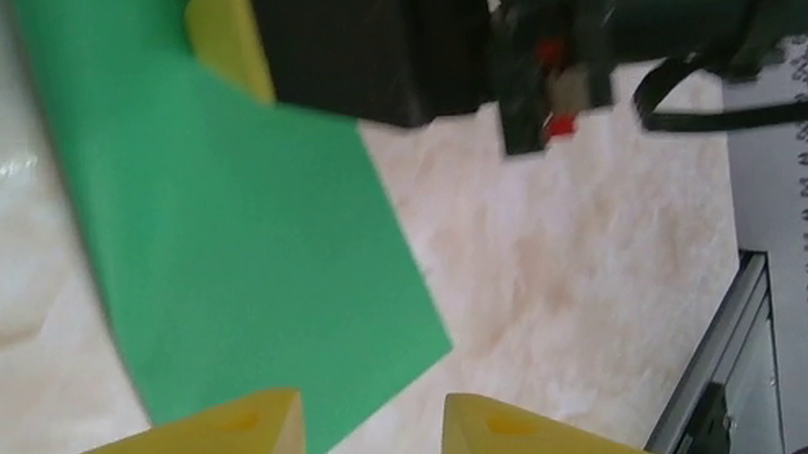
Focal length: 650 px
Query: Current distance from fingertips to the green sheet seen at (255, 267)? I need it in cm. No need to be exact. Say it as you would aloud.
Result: Ten centimetres.
